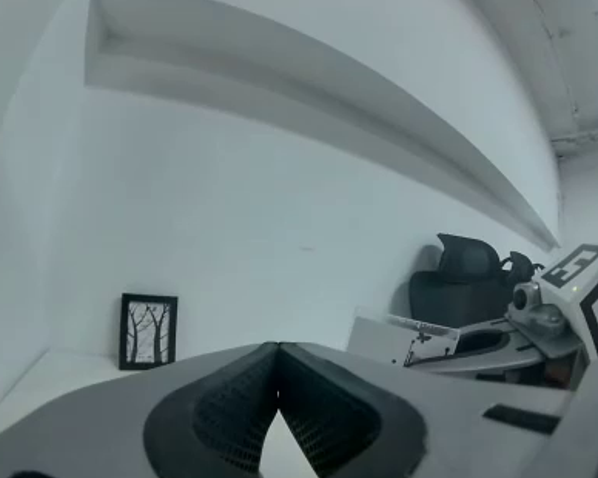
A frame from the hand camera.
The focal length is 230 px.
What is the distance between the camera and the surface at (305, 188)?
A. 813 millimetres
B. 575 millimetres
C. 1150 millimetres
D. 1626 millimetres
B
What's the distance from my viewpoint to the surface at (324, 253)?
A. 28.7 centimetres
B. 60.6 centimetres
B
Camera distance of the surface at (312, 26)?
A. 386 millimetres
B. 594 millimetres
A
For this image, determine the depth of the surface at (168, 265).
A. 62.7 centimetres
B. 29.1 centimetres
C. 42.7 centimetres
C
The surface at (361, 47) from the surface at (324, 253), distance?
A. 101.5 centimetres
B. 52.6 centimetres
B
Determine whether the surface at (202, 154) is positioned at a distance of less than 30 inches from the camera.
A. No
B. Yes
B
